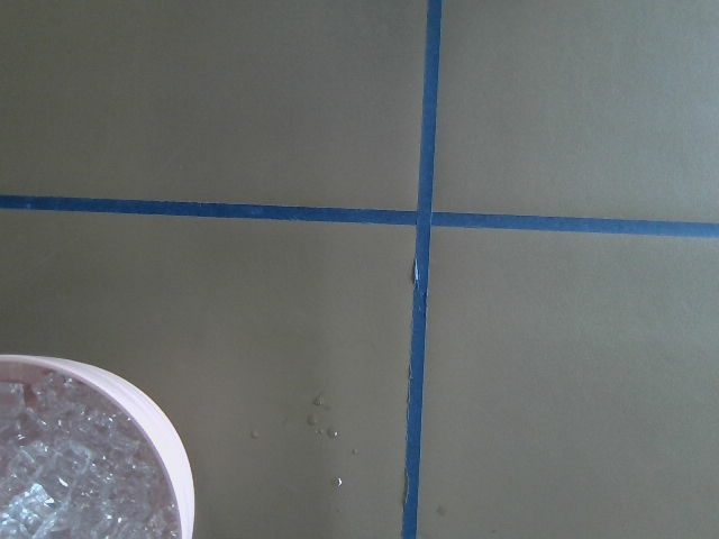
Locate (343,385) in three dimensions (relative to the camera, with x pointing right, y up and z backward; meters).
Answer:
(-0.013, -0.085, -0.374)

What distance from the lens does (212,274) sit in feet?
1.236

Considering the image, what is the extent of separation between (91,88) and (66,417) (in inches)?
9.17

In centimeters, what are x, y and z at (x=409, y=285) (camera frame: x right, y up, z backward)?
(3.5, -1.3, -37.3)

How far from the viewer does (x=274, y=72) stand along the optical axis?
1.231 ft

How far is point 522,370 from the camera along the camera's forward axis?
371 millimetres

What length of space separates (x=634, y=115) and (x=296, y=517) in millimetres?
376

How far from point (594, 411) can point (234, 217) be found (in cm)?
29.3

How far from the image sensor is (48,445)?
1.098 ft

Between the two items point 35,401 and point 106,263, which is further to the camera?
point 106,263

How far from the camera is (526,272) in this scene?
0.370 meters

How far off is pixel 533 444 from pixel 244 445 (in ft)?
0.680

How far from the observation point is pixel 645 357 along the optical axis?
1.208ft

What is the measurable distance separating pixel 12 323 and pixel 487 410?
352 millimetres

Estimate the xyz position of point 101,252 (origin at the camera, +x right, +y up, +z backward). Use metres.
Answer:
(-0.189, 0.012, -0.379)

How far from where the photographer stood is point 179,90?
377 millimetres

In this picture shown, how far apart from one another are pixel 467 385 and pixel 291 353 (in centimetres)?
12.9

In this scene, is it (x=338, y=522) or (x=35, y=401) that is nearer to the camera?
(x=35, y=401)

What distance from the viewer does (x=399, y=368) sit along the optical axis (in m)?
0.373

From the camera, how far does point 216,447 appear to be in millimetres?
377
